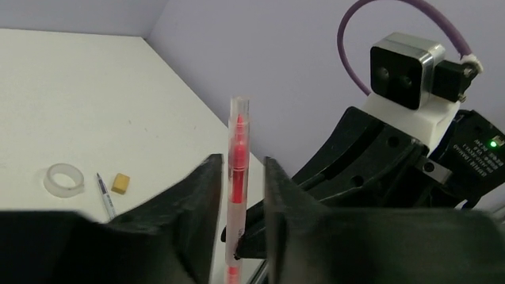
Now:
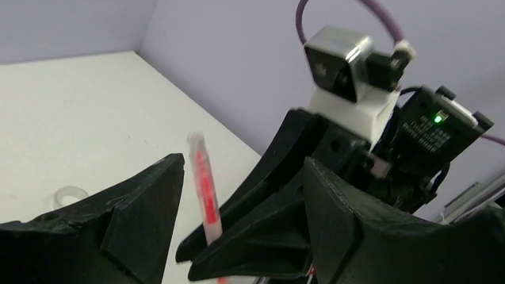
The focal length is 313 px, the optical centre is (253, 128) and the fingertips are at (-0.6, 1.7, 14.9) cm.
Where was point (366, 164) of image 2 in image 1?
[424, 168]
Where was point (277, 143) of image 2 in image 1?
[335, 138]
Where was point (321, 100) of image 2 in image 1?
[375, 103]
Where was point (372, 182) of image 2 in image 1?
[428, 186]
